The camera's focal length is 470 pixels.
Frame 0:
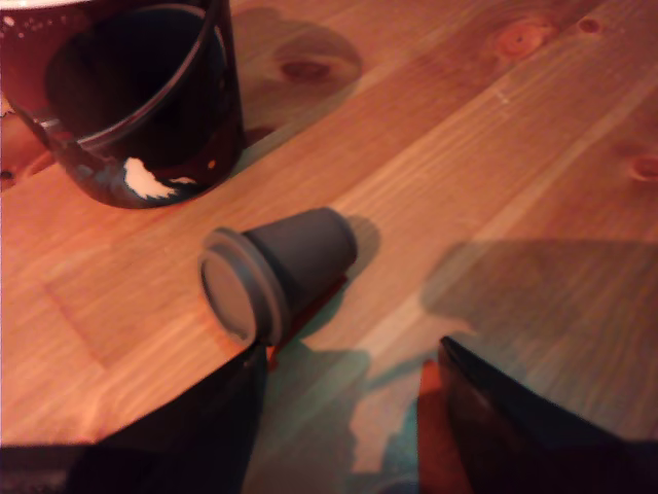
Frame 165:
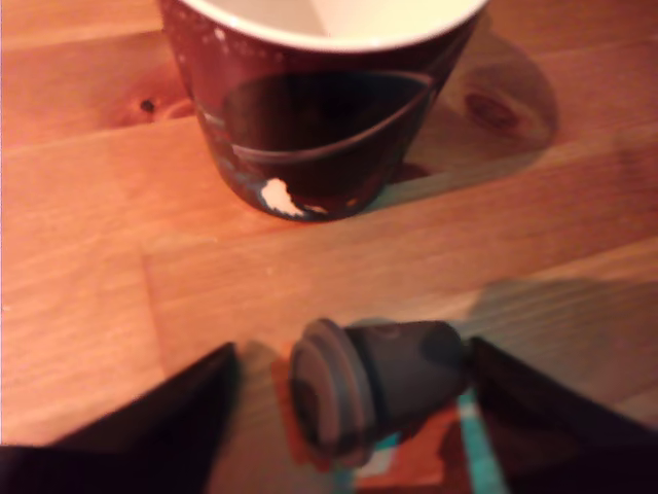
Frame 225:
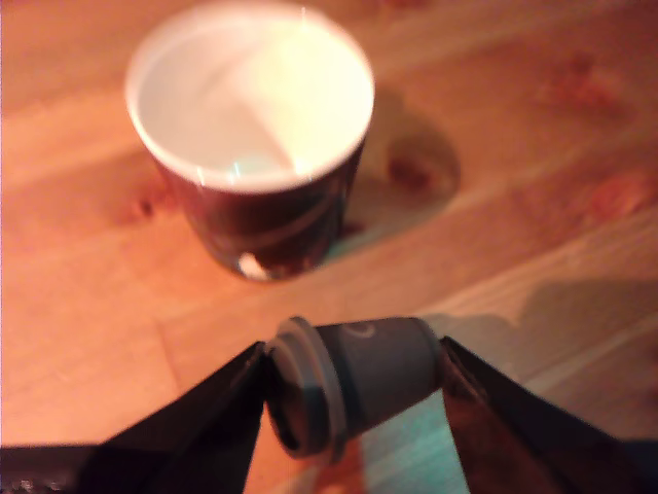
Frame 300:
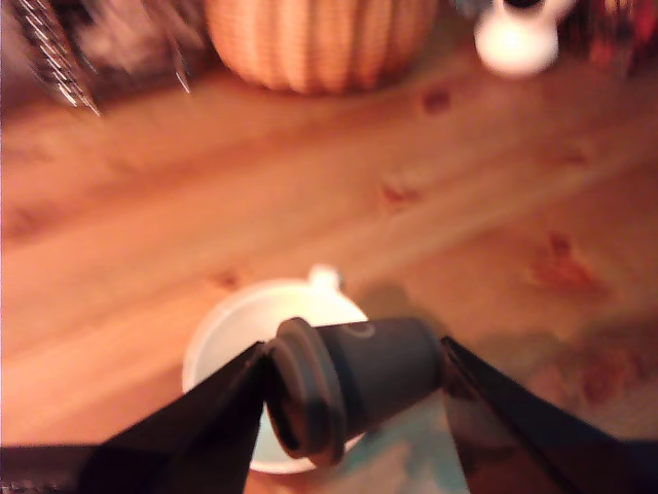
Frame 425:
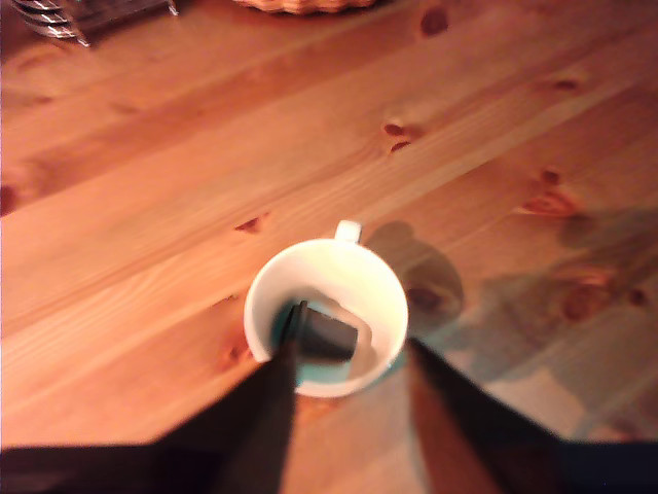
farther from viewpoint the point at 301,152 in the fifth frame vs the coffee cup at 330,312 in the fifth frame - The point at 301,152 in the fifth frame
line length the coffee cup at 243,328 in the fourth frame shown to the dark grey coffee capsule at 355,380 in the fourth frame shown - 128mm
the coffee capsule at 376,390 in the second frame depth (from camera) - 107mm
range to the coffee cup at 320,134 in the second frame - 112mm
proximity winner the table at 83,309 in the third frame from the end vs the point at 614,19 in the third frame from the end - The table at 83,309 in the third frame from the end
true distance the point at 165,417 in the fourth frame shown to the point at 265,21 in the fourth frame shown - 365mm
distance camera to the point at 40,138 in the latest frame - 371mm
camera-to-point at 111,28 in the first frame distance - 115mm
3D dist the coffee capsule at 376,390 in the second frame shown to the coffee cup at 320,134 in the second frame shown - 62mm
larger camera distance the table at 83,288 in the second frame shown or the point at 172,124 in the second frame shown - The point at 172,124 in the second frame shown
